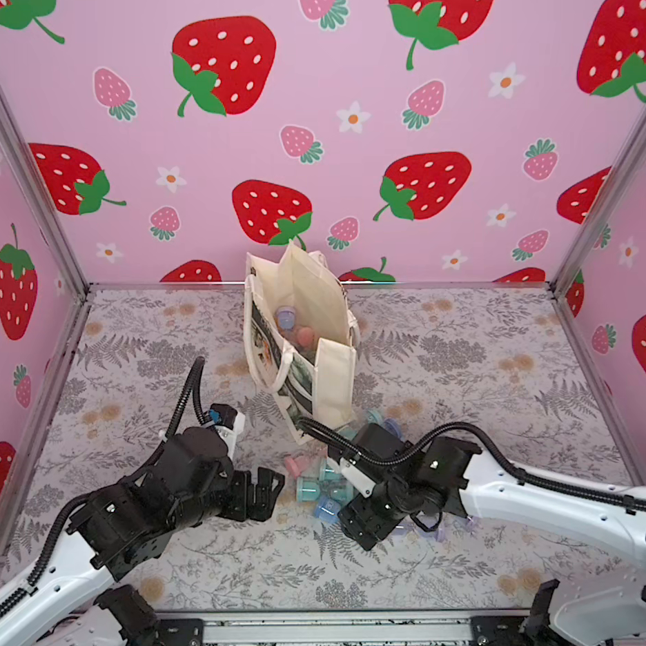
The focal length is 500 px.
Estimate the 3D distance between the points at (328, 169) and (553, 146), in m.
0.450
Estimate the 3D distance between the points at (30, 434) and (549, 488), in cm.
96.1
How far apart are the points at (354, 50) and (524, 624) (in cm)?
96.3
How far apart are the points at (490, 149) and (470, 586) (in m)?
0.816
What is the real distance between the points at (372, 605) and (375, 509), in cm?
20.0
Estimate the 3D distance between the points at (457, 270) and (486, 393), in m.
0.347
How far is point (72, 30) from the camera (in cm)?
83.6
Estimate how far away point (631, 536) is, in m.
0.443
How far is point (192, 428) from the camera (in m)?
0.589
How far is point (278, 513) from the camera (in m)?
0.885
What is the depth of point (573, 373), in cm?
107.7
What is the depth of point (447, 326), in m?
1.157
